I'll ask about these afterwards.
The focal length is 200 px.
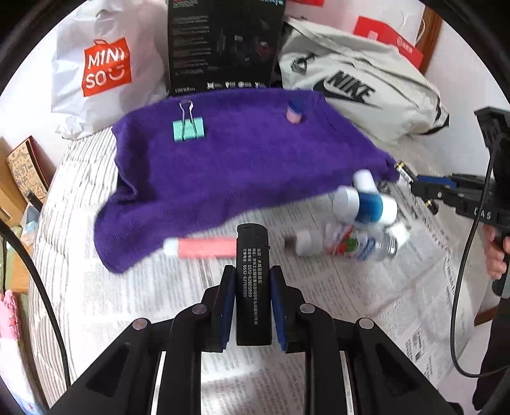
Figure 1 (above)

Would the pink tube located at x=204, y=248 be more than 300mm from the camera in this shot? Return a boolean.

False

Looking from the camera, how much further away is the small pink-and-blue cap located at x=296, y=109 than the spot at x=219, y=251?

99mm.

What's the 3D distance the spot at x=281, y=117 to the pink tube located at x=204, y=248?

252mm.

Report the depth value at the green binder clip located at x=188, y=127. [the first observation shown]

232mm.

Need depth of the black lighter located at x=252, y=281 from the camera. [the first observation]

110mm.

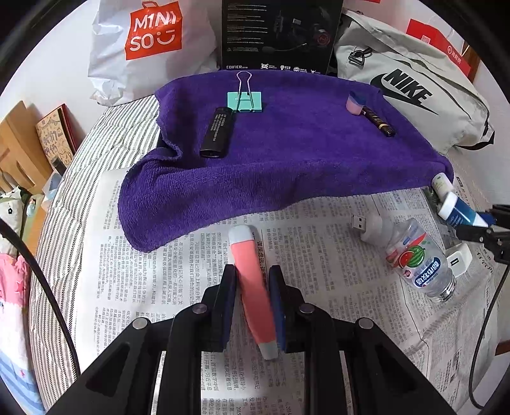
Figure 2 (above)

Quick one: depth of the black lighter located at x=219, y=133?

171mm.

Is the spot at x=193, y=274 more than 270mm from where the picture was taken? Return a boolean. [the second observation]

False

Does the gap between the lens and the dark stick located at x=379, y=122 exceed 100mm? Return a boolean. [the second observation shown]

True

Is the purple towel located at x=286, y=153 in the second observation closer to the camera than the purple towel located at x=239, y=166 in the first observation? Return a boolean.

True

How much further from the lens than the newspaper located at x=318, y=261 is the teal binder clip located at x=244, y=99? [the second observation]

71mm.

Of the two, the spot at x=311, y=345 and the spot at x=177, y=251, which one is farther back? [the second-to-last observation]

The spot at x=177, y=251.

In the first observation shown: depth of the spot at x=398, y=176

245mm.

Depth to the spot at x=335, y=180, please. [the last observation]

141mm.

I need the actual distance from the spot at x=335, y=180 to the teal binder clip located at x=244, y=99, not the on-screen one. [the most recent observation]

150mm.

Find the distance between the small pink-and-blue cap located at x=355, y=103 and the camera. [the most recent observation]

216mm.

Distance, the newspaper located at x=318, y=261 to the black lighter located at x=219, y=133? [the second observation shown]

143mm.

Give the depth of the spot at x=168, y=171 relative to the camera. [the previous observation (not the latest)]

207mm.

